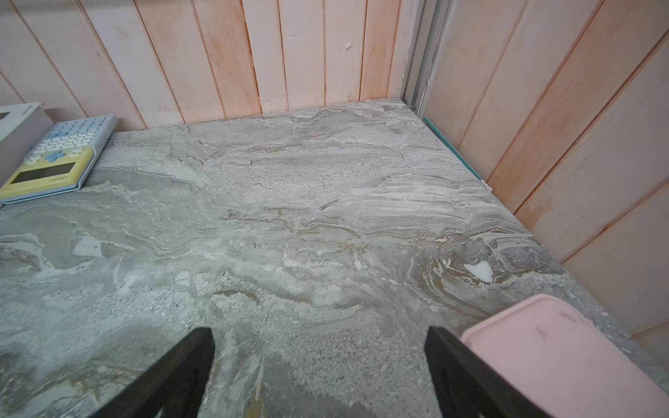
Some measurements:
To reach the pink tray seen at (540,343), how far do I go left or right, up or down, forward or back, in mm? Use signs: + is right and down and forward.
(+133, +45, +31)
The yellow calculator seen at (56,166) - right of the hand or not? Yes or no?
No
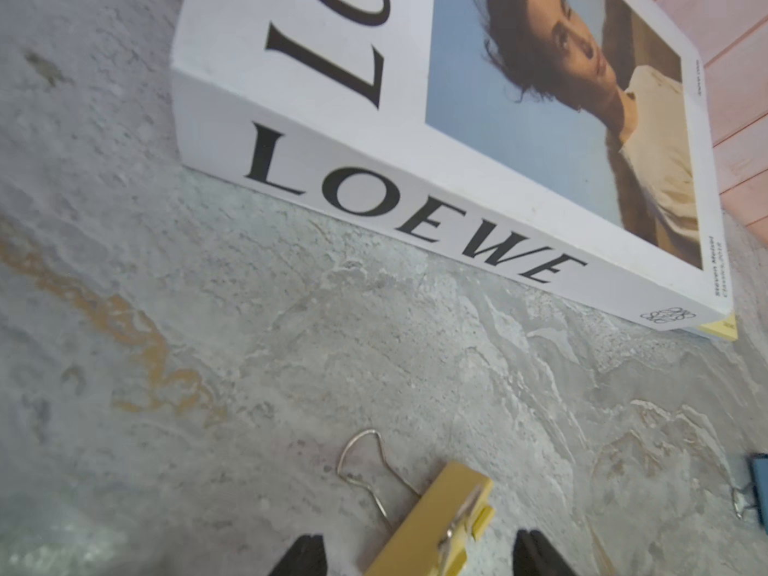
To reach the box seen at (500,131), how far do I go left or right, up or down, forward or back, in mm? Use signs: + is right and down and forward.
(+29, -90, +87)
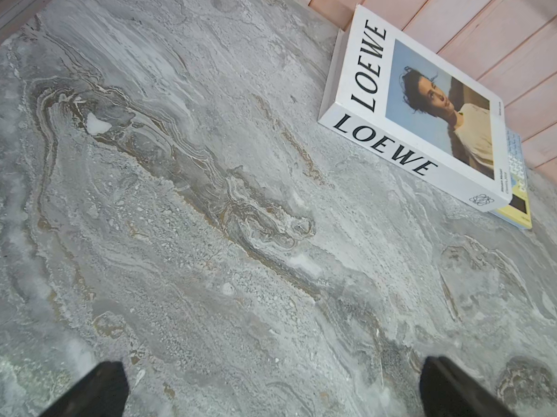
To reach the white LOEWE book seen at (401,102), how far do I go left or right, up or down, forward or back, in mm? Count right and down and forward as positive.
(+156, -6, +324)
